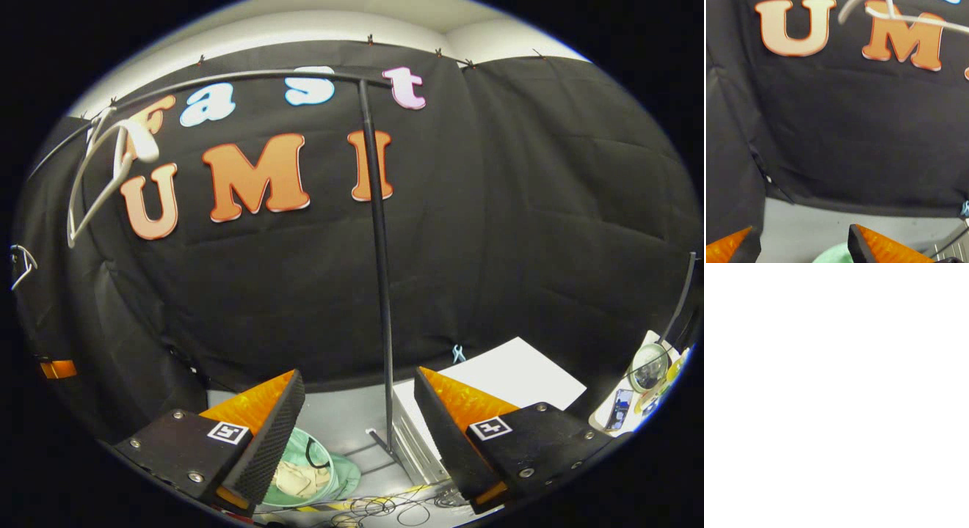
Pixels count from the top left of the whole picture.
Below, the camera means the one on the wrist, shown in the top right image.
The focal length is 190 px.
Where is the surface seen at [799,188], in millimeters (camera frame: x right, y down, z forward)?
(-199, 353, 971)

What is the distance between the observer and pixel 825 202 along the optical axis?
40.00 inches

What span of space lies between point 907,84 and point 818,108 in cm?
33.8

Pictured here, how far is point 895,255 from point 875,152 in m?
0.728

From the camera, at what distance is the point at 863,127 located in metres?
0.737

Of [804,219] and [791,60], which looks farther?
[804,219]

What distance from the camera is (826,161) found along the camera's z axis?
84.7cm

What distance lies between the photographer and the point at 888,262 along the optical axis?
81 mm

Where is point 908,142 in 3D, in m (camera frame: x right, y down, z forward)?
(0.303, 0.044, 0.767)

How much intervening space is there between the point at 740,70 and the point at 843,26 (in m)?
0.383

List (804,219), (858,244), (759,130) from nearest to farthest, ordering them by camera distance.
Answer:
1. (858,244)
2. (759,130)
3. (804,219)

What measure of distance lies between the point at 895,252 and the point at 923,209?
1.163 m

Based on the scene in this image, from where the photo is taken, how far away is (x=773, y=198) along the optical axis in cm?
103.5

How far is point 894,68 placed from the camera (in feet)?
1.939

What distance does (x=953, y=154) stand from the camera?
0.783 meters

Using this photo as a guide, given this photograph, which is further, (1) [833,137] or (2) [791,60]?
(1) [833,137]

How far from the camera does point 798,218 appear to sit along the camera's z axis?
977 mm

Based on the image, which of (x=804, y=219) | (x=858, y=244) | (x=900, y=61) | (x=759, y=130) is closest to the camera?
(x=858, y=244)

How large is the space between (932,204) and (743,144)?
110.9 centimetres

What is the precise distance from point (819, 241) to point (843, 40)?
41.83 inches

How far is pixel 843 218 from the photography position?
1.029 m

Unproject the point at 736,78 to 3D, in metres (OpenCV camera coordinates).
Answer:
(-0.339, -0.222, 0.566)
